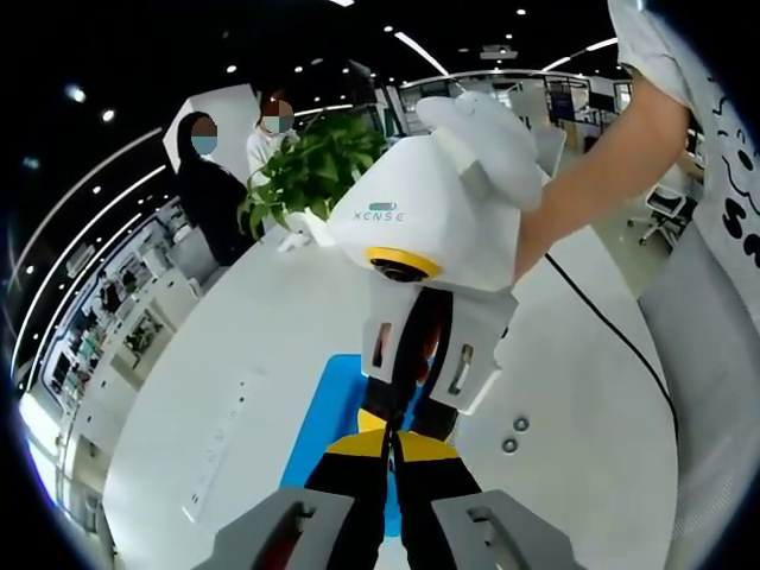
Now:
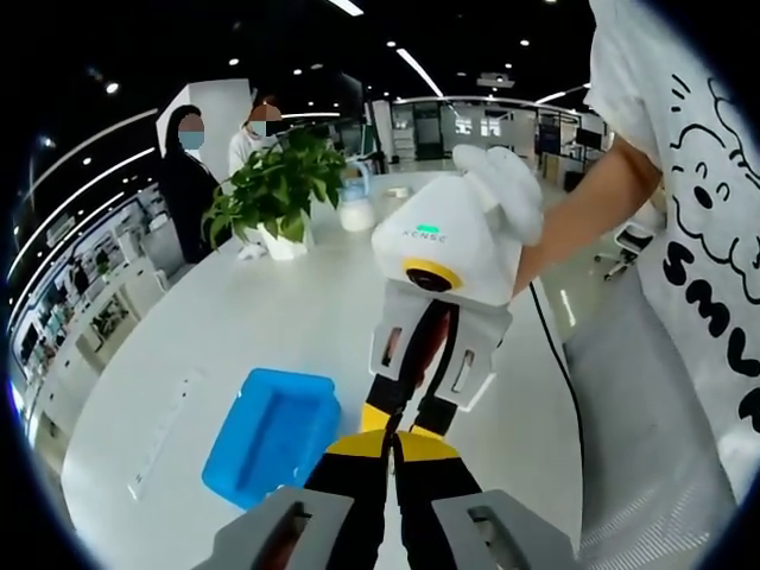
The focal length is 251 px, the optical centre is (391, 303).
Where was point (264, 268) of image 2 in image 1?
[310, 257]
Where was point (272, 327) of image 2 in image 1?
[337, 311]
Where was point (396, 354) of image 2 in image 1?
moved
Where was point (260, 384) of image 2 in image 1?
[341, 371]
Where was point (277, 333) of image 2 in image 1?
[344, 317]
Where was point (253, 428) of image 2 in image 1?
[337, 423]
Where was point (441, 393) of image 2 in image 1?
moved
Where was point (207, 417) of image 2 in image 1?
[274, 419]
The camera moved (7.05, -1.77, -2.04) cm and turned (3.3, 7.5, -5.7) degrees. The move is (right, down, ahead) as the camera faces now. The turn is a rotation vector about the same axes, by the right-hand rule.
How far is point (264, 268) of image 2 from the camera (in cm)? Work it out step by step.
In image 1: (310, 257)
Lens distortion: too large to triangulate
Estimated depth ≈ 61.3 cm
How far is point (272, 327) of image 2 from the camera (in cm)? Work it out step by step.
In image 1: (337, 311)
Lens distortion: too large to triangulate
Estimated depth ≈ 42.5 cm
